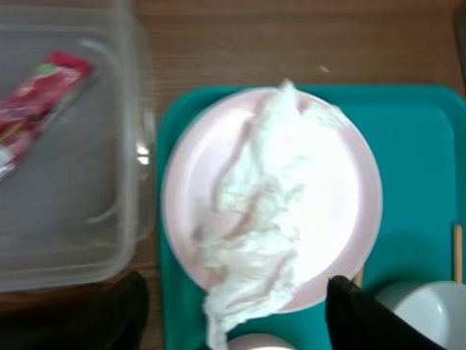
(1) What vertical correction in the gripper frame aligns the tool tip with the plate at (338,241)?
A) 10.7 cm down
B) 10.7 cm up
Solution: A) 10.7 cm down
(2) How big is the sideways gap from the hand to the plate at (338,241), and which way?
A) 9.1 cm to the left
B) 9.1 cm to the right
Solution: B) 9.1 cm to the right
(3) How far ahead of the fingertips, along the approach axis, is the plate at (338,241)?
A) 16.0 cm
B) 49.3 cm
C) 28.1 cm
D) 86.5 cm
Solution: A) 16.0 cm
